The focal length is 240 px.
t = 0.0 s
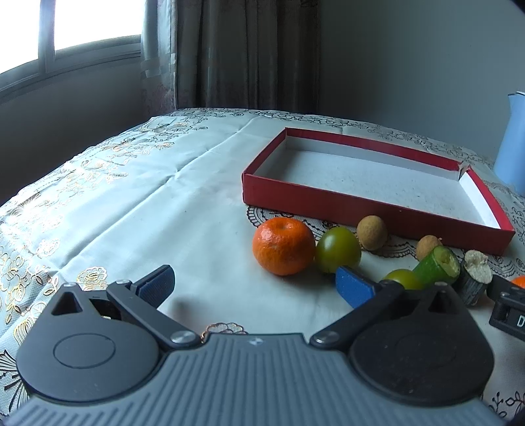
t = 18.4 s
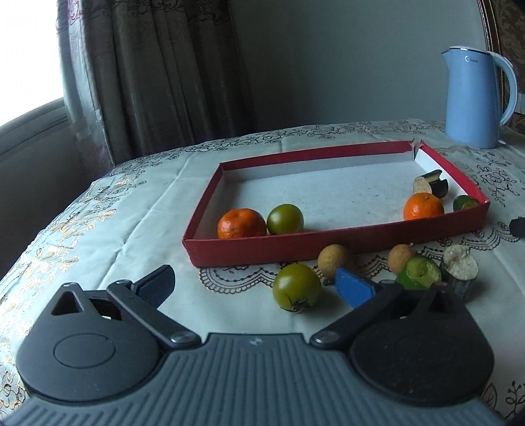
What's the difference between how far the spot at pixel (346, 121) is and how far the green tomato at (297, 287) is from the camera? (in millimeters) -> The spot at pixel (346, 121) sits 952 mm further back.
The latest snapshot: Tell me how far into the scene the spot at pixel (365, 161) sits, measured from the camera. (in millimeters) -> Roughly 341 mm from the viewpoint.
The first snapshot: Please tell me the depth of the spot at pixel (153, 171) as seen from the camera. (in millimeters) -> 317 mm, roughly.
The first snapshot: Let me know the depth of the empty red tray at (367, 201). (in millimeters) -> 196 mm from the camera.
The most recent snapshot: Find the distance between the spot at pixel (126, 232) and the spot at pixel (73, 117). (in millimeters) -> Just about 627 mm.
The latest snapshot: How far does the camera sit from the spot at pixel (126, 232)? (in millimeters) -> The spot at pixel (126, 232) sits about 299 mm away.
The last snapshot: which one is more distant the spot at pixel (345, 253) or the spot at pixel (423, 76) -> I'd go with the spot at pixel (423, 76).
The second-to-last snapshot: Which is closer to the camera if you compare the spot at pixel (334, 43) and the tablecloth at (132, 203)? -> Should be the tablecloth at (132, 203).
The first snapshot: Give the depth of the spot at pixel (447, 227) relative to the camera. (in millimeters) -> 176 mm.
